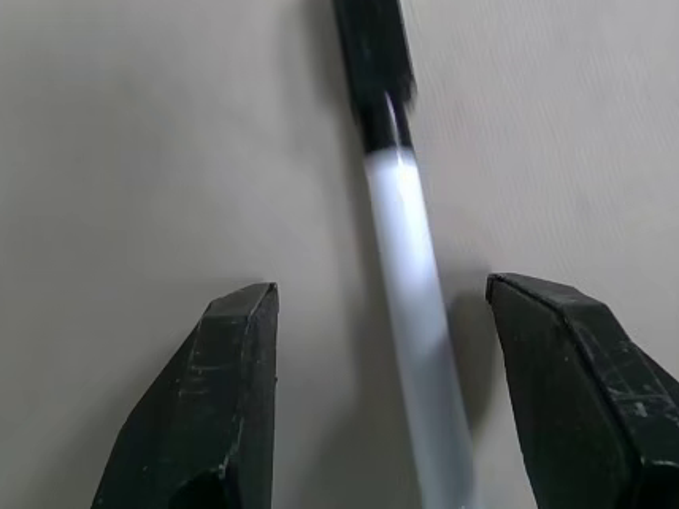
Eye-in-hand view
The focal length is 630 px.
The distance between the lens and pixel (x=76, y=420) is 4.2 inches.
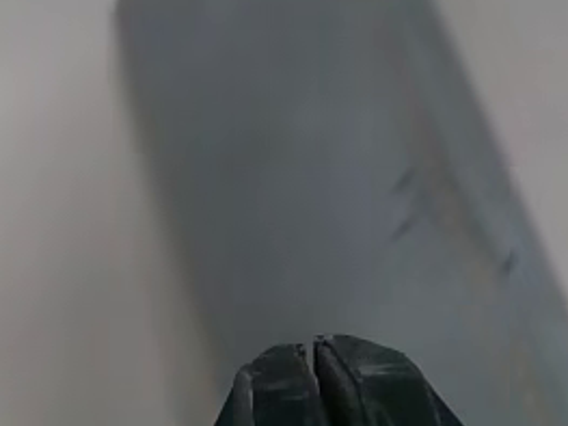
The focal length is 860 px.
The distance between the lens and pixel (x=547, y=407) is 4.1 inches.
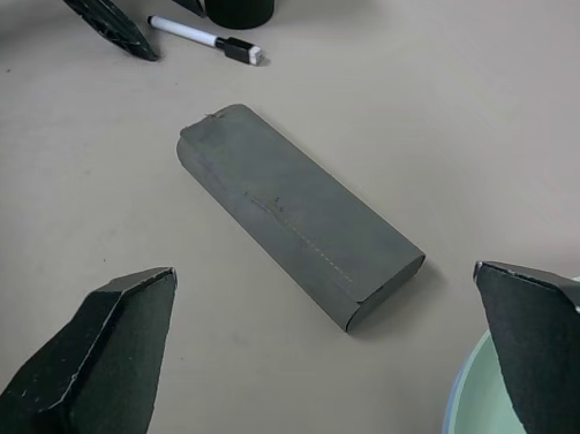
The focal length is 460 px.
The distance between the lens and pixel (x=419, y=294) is 9.3 inches.
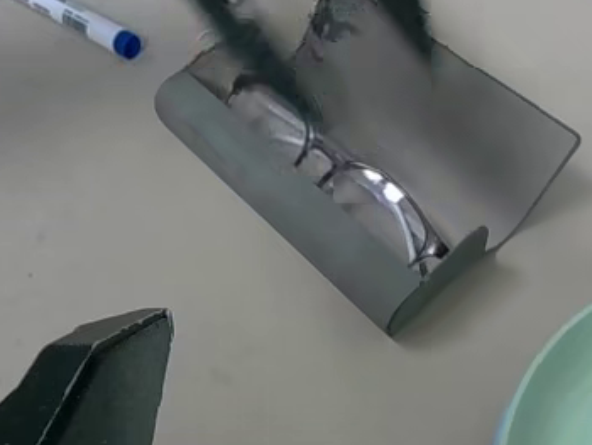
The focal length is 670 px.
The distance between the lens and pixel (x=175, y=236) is 10.4 inches.
